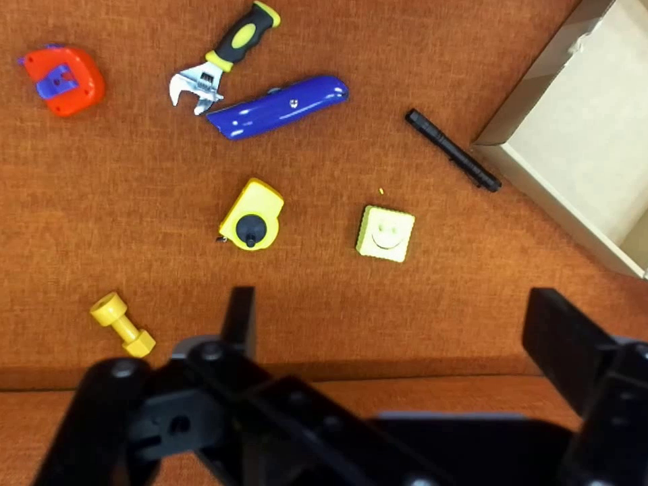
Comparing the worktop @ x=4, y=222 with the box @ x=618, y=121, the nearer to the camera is the worktop.
